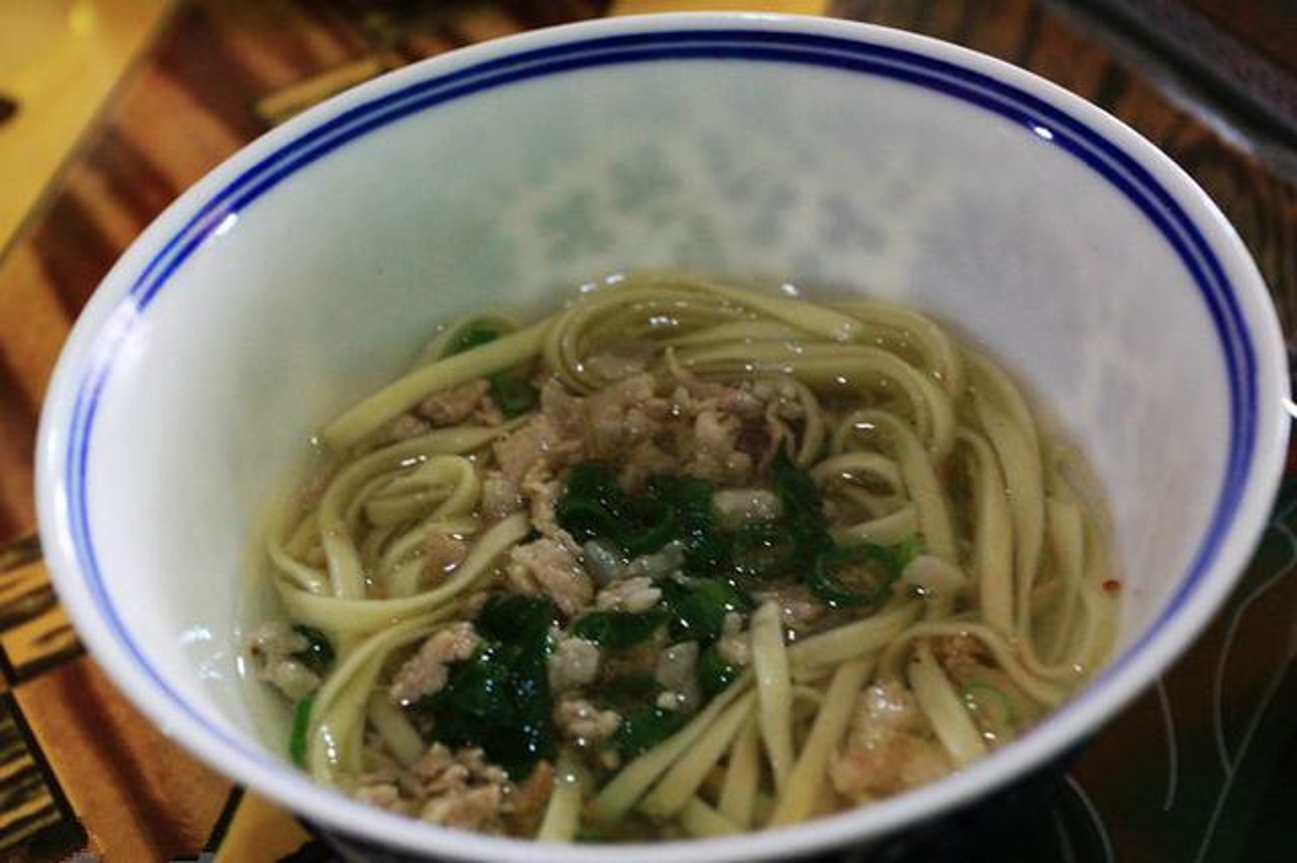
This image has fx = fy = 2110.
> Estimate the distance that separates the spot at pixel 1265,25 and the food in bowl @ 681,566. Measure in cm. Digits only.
14.0
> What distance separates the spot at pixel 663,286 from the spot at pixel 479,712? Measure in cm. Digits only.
8.4
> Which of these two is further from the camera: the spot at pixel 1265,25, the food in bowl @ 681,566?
spot at pixel 1265,25
